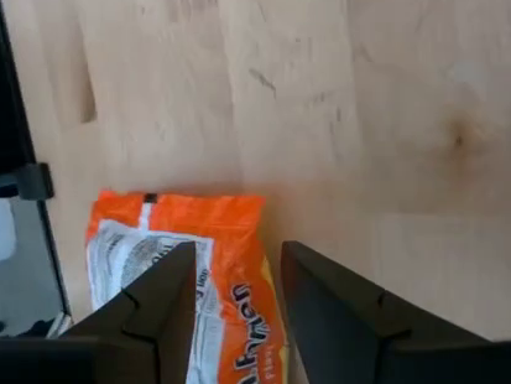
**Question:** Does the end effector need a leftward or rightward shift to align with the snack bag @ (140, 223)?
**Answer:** Left.

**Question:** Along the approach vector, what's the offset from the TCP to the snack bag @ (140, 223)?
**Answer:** 2.5 in.

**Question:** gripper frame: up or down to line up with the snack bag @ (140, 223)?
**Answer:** Down.

